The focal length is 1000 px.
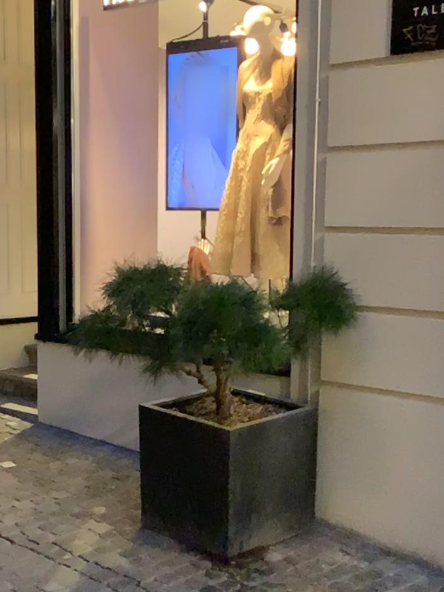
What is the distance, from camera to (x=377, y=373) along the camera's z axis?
462 centimetres

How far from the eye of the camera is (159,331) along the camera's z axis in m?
4.18

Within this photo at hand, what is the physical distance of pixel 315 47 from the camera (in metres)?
4.75

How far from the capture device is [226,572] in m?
4.22

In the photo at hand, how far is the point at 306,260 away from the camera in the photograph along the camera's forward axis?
4782 mm

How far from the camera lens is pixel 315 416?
483 cm

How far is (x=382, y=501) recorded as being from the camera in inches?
183

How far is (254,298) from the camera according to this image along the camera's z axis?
405cm

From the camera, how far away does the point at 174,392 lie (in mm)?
4644
